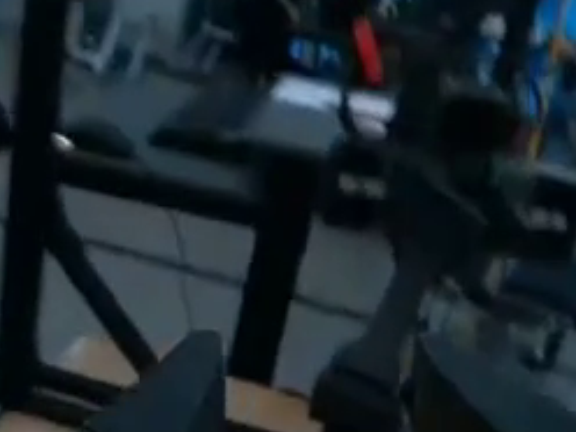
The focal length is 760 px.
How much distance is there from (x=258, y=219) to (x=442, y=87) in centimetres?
52.2

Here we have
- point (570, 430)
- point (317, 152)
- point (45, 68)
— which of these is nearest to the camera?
point (570, 430)

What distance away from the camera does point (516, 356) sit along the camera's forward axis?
2.586 metres

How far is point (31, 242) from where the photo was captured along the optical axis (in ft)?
2.510

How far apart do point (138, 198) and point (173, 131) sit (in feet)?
0.539

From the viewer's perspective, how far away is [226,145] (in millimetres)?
1138

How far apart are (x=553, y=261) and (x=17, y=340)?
553 millimetres

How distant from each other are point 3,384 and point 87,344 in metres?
0.147

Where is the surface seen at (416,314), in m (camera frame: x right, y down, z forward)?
(0.137, 0.107, 0.824)

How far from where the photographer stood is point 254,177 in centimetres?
110.6

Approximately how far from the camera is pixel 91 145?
1.065 meters

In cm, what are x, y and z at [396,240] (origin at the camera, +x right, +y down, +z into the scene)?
(7.3, 1.7, 52.3)

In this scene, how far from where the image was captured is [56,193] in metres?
0.757

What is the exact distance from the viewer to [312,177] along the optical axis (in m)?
1.042

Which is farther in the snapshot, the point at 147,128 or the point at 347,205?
the point at 147,128

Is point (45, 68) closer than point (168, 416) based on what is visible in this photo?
No

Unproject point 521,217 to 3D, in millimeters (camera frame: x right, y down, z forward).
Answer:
(154, 1, 514)

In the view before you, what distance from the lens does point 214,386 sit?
0.087 m

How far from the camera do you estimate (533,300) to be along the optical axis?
91.22 inches

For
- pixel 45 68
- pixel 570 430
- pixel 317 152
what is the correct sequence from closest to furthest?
pixel 570 430, pixel 45 68, pixel 317 152

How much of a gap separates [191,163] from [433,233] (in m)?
0.663

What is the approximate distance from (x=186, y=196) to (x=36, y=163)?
338 mm

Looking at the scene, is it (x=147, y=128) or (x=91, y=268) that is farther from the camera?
(x=147, y=128)
